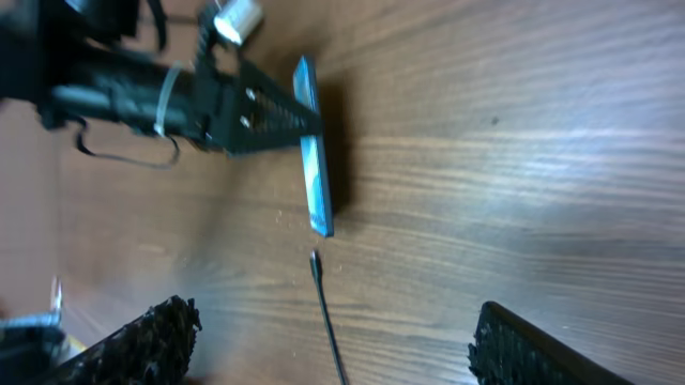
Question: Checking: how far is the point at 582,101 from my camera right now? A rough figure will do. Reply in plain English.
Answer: The camera sees the point at 582,101 at a depth of 241 mm.

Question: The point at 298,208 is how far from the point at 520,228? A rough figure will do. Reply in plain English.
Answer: distance from the point at 520,228 to the point at 298,208 is roughly 224 mm

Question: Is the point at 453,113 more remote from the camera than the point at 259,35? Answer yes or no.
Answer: No.

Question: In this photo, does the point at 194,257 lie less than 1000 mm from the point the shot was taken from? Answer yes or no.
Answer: Yes.

